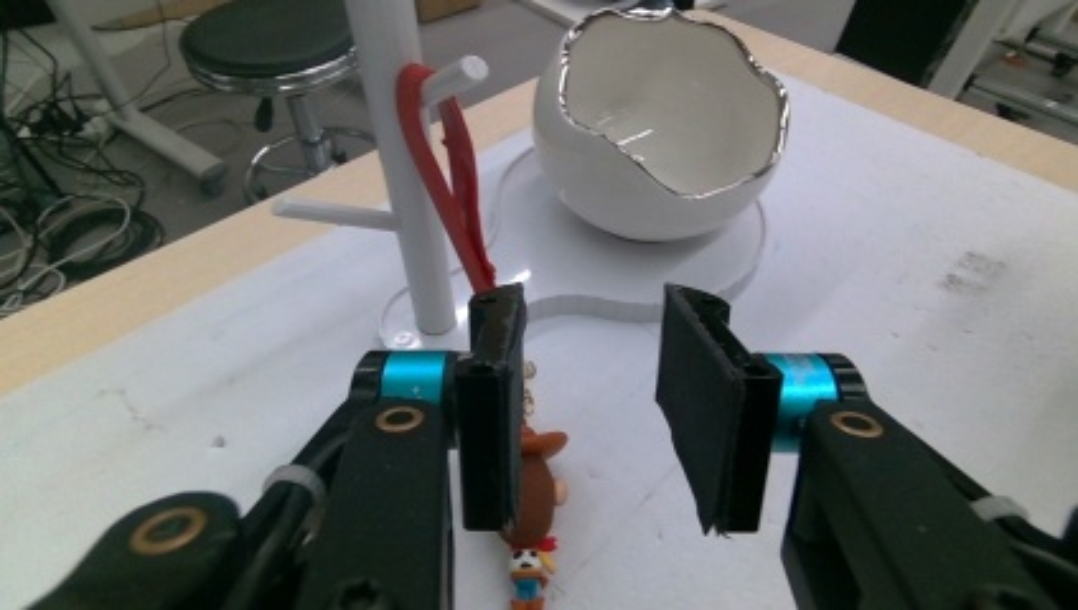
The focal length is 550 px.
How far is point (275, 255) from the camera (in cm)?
34.3
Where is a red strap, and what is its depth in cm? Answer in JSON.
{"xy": [446, 191], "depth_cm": 19.5}
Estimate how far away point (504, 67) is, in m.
1.81
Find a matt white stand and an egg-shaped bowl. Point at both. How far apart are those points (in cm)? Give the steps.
Matt white stand: pixel (415, 217), depth ≈ 21.9 cm
Egg-shaped bowl: pixel (662, 125), depth ≈ 33.7 cm
Gap across the image ≈ 14.5 cm
Depth gap = 33.7 - 21.9 = 11.8 cm
Total distance = √(gap across the image² + depth gap²) = √(14.5² + 11.8²) = 18.7 cm
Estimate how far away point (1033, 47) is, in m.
1.84
